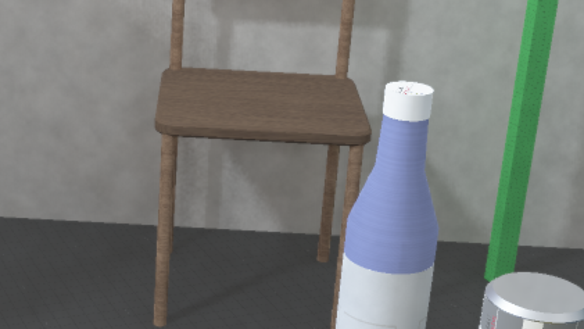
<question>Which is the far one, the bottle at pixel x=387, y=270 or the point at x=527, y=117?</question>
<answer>The point at x=527, y=117 is more distant.</answer>
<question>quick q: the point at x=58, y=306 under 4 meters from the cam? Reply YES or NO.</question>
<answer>YES</answer>
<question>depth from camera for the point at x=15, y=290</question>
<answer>Approximately 2.71 meters.</answer>
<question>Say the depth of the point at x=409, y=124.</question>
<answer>The camera is 0.79 meters from the point at x=409, y=124.</answer>
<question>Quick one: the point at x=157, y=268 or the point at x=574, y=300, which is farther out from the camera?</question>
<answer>It would be the point at x=157, y=268.</answer>
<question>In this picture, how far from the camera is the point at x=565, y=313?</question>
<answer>About 0.76 meters.</answer>
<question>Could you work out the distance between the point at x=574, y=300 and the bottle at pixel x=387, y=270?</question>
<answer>Close to 0.12 meters.</answer>
